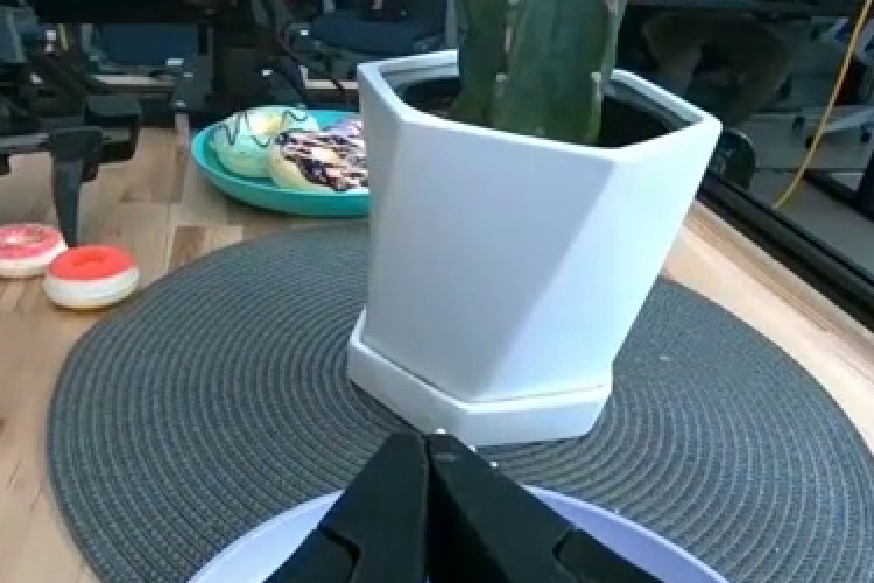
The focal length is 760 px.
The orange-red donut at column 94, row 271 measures 50 mm across.
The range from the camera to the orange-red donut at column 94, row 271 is 417 mm.
